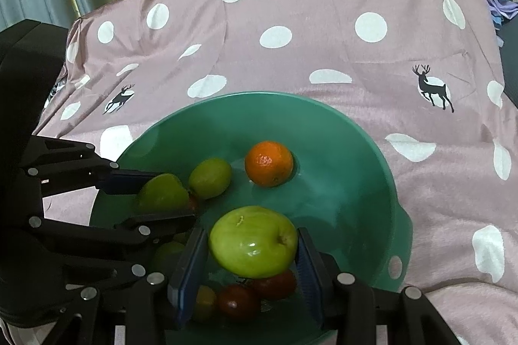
In the picture, is moving to the green bowl at pixel (339, 193) from the centre a move away from or towards the right edge? Towards.
If a depth cutoff kept only the closer of the fruit at pixel (210, 178) and the green apple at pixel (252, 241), would the fruit at pixel (210, 178) be kept? No.
Imagine walking toward the camera from a point far beyond both objects along its line of sight. Which would you reach first, the green apple or the fruit at pixel (210, 178)? The fruit.
